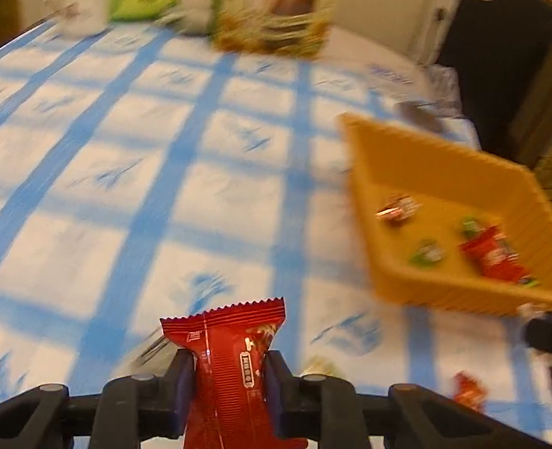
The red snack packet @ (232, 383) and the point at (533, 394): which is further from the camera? the point at (533, 394)
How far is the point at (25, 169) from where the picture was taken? about 14.0 inches
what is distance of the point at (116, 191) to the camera about 14.2 inches
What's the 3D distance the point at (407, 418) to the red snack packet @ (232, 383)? about 3.1 inches
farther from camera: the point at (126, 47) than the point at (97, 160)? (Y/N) Y
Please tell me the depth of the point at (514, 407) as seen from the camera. about 11.8 inches
